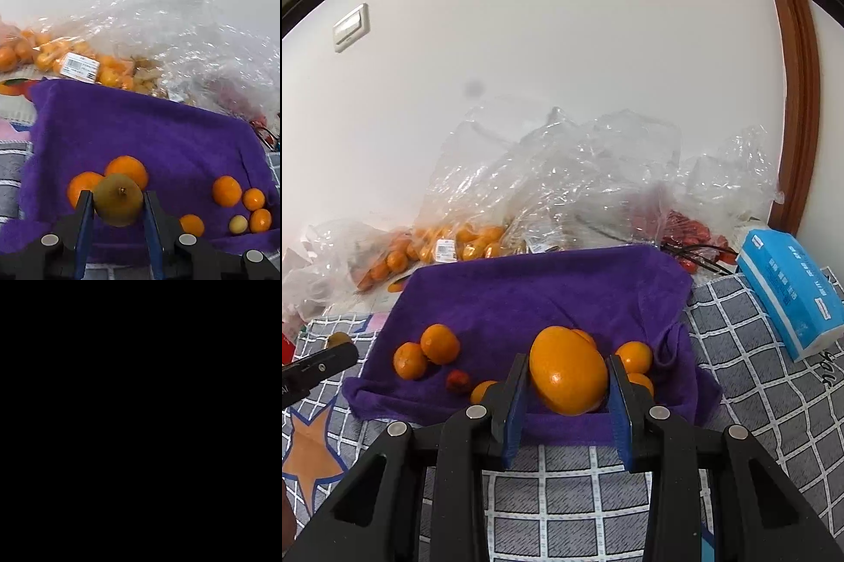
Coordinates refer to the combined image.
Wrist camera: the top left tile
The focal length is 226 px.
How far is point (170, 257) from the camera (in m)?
0.073
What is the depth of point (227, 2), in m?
0.343
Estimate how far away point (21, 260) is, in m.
0.064
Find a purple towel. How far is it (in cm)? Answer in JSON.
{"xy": [140, 127], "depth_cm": 31.1}
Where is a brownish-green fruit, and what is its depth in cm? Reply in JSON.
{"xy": [118, 199], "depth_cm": 10.9}
